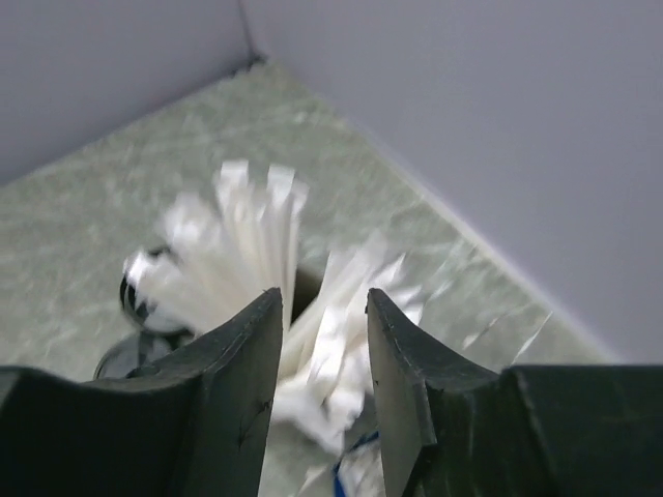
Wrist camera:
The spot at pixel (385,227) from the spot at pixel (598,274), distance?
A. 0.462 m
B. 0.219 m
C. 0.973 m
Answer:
B
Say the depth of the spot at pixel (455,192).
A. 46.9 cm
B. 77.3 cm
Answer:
A
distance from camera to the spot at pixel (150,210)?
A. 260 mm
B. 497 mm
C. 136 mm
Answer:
B
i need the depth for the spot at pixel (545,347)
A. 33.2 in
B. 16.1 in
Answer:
B
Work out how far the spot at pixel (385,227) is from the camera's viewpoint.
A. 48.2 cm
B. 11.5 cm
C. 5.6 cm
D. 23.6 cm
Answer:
A
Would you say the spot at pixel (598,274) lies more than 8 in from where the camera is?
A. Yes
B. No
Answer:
A
